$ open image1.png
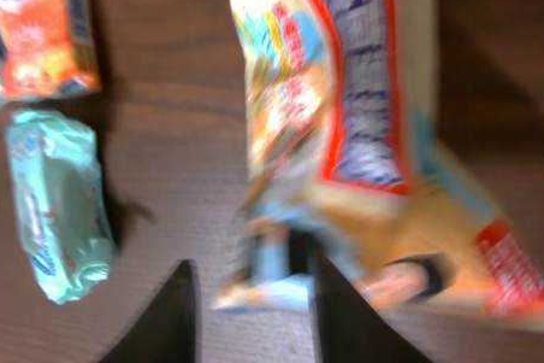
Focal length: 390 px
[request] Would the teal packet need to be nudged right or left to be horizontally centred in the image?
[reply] right
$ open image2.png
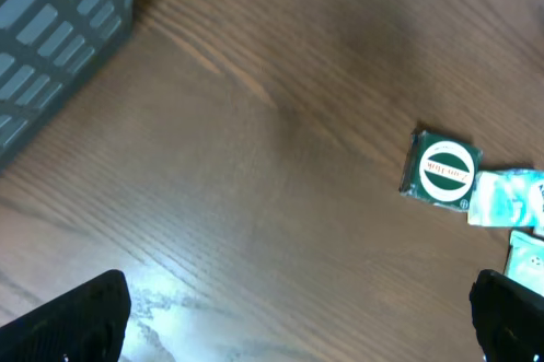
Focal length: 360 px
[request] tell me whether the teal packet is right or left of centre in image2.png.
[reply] right
